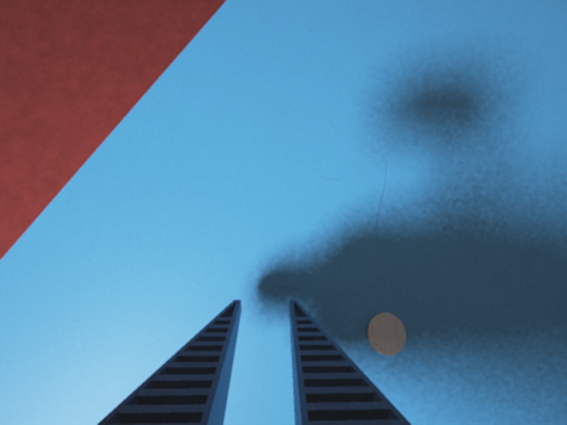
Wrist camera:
The spot at <353, 107>: still ahead of the fingertips after they advance 3.1 cm in the direction they face?

yes

Distance the end effector must still advance to draw even with the spot at <157, 235> (cm)?

2.8

my fingertips and the spot at <327, 172>, less than 19 cm apart?

yes

